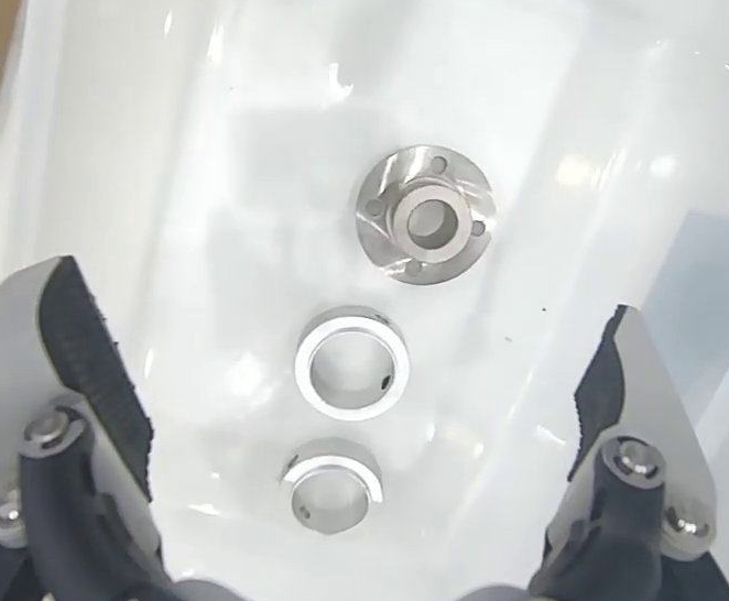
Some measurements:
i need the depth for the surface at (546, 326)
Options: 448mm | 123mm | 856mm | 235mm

235mm

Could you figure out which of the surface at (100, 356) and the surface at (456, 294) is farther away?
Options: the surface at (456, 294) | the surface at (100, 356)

the surface at (456, 294)

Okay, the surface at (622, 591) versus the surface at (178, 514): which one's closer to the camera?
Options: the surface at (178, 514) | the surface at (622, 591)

the surface at (622, 591)

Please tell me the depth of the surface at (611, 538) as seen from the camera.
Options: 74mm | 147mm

74mm

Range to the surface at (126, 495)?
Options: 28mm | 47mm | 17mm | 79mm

79mm

